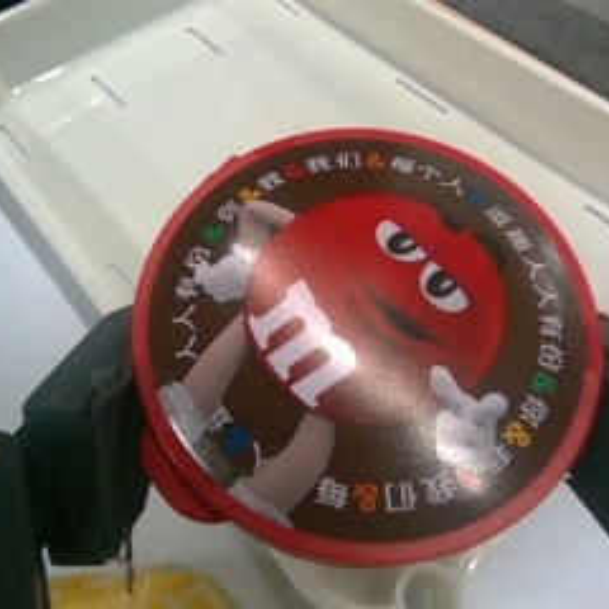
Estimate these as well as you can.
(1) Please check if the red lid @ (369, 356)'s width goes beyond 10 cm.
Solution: no
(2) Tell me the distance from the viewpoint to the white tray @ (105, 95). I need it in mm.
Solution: ~292 mm
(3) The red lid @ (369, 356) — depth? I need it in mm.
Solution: ~77 mm
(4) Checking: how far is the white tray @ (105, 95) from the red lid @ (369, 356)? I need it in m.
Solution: ~0.271 m
